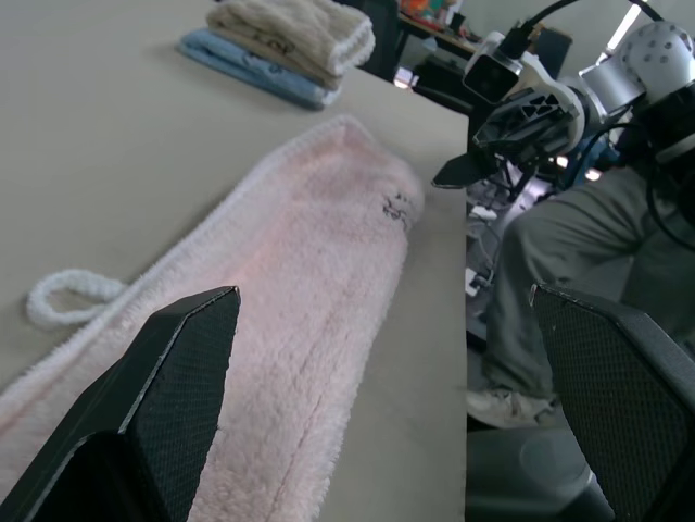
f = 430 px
Question: Estimate depth: the pink terry near [326, 272]. In centimetres, please. Number only.
Answer: 24.2

Question: Which one's further back, the spot at pixel [327, 232] or the spot at pixel [565, 345]?
Answer: spot at pixel [327, 232]

Question: What's the distance from my viewpoint to the spot at pixel [505, 75] in centimetres? Number only.
Answer: 35.8

Question: Tell me how far it is between the pink terry near [326, 272] and the spot at pixel [71, 288]. In centimetres, please. Number only.
Answer: 12.3

Question: Let me know the depth of the spot at pixel [167, 442]. In centimetres, please. Number only.
Answer: 6.5

